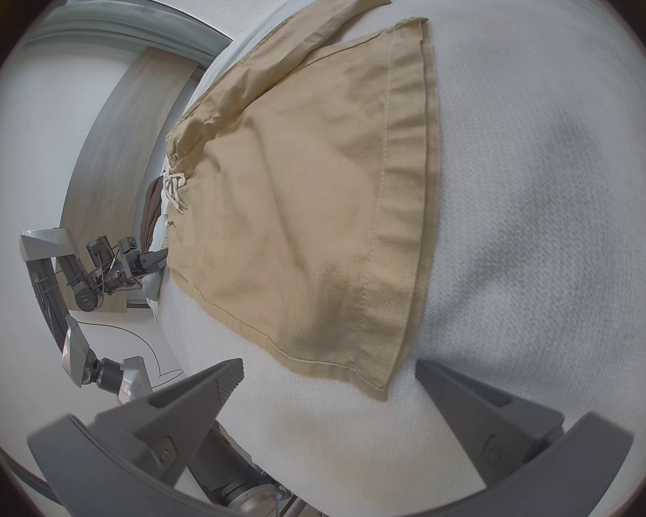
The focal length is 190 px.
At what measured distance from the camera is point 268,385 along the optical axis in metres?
0.12

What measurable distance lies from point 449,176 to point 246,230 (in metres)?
0.14

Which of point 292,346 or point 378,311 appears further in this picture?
point 292,346

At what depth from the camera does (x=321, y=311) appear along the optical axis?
3.52 inches

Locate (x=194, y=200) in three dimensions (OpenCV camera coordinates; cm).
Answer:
(-20.1, -9.2, 25.9)

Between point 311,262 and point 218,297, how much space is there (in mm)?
125

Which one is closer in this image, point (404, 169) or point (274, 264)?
point (404, 169)

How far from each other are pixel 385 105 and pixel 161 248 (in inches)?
18.22

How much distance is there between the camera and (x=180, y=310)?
26.8 cm

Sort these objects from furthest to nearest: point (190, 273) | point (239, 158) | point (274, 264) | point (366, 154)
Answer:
point (190, 273) > point (239, 158) > point (274, 264) > point (366, 154)

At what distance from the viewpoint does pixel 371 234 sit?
7.8cm

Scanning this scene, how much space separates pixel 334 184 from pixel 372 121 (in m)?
0.04

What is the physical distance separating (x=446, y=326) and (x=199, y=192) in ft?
1.05

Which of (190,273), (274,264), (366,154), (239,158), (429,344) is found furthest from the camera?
(190,273)

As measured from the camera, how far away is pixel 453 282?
0.06m

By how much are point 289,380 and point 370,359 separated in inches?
2.43

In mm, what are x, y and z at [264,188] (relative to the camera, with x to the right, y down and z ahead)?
(-45, -54, 139)

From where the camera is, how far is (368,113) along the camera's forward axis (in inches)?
3.31

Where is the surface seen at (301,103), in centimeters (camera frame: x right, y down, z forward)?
(-1.7, -11.6, 11.9)

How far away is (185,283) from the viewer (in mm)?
246

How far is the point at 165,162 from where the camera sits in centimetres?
37.5

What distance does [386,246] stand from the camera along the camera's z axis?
7.4 centimetres

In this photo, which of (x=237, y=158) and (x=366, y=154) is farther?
(x=237, y=158)
